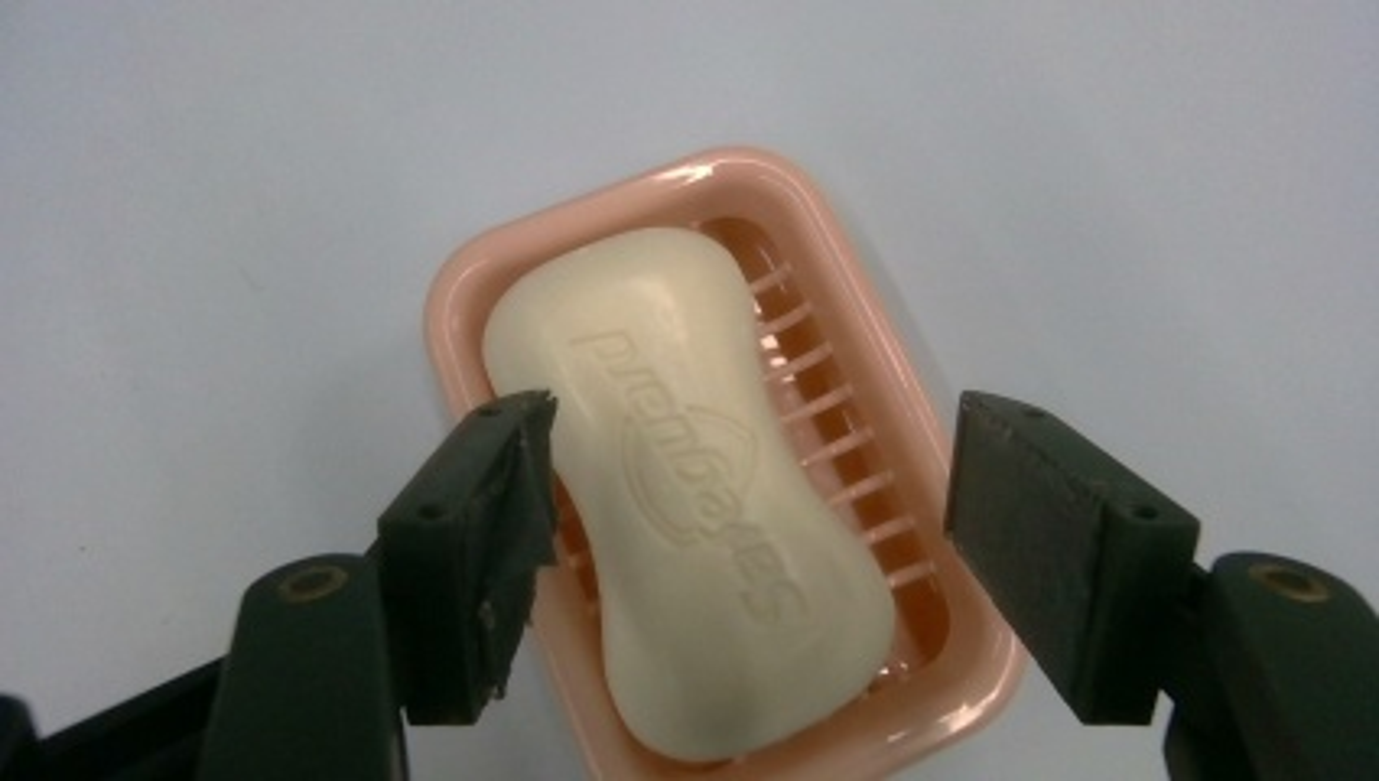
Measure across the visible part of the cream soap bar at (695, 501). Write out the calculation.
Real span ~ 9.4 cm
Opposite edges: (594, 245), (789, 735)
Span in pixels = sqrt((789 - 594)**2 + (735 - 245)**2) = 527 px
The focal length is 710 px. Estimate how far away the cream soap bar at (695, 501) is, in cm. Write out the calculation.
Distance from the camera = focal length * real span / span in pixels = 710 * 9.4 / 527 = 12.7 cm
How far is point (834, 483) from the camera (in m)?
0.15
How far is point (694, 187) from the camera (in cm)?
15.2
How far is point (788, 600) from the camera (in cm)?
12.0
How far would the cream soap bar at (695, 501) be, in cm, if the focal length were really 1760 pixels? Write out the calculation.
Distance from the camera = focal length * real span / span in pixels = 1760 * 9.4 / 527 = 31.4 cm
